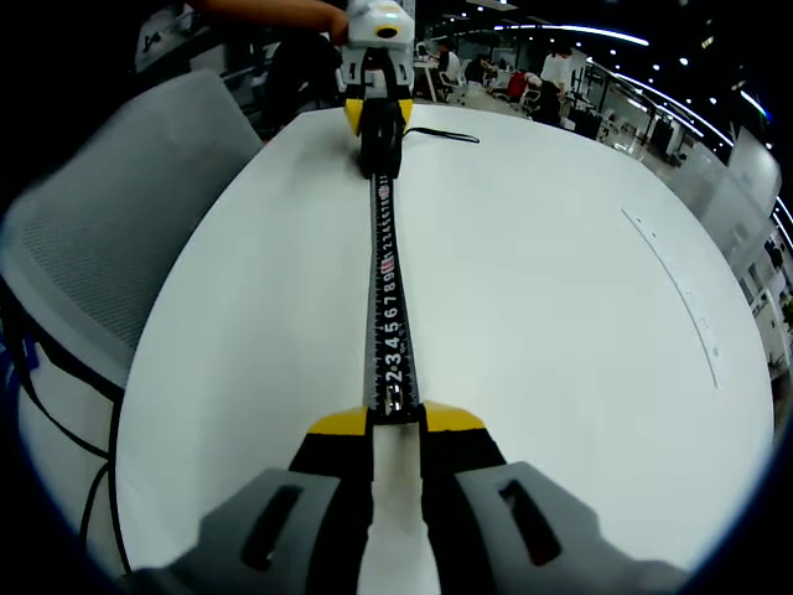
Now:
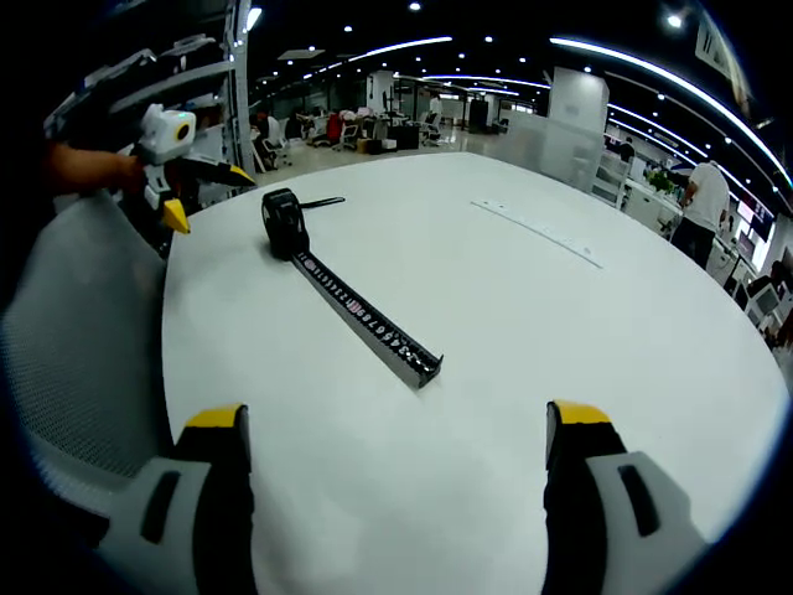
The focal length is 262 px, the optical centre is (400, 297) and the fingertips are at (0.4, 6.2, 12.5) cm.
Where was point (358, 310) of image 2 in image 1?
[388, 272]
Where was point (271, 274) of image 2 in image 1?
[344, 189]
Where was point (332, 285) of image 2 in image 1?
[386, 226]
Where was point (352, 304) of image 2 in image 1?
[388, 260]
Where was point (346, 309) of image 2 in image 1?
[378, 263]
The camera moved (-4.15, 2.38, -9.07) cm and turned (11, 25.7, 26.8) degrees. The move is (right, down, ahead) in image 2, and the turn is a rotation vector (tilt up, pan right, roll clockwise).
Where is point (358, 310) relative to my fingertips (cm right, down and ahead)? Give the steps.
Match in image 1: (388, 272)
Lens distortion: small
With the camera's turn undone = (388, 272) rotated by (-11, -25.7, -26.8) degrees = (264, 361)
Parallax in x = 264 - 358 = -94 px
Pixels from centre = 264 - 400 = -136 px
Depth = (focal length · move right - pixels from centre · move ahead) / parallax = (262 · (-4.15) - (-136) · (-9.07)) / (-94) = (-1087.3 - 1233.52) / (-94) = -2320.82 / (-94) = 24.7 cm
Right of the camera = (x - centre x) · depth / focal length = (358 - 400) · 24.7 / 262 = -4.0 cm
Down from the camera = (y - centre y) · depth / focal length = (310 - 297) · 24.7 / 262 = 1.2 cm
From the fingertips = (right, down, depth) - fingertips = (-4.0, 1.2, 24.7) - (0.4, 6.2, 12.5) = (-4.4, -5.0, 12.2) cm
Would closing now pinch that exact spot? no
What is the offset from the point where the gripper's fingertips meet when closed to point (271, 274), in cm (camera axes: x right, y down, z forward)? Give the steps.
Match in image 1: (344, 189)
Lens distortion: small
With the camera's turn undone = (344, 189) rotated by (-11, -25.7, -26.8) degrees = (164, 297)
Parallax in x = 164 - 271 = -107 px
Pixels from centre = 164 - 400 = -236 px
Depth = (focal length · move right - pixels from centre · move ahead) / parallax = (262 · (-4.15) - (-236) · (-9.07)) / (-107) = (-1087.3 - 2140.52) / (-107) = -3227.82 / (-107) = 30.2 cm
Right of the camera ≈ -16.2 cm
Down from the camera ≈ -2.9 cm
From the fingertips = (right, down, depth) - fingertips = (-16.2, -2.9, 30.2) - (0.4, 6.2, 12.5) = (-16.6, -9.1, 17.7) cm
Would closing now pinch that exact spot? no
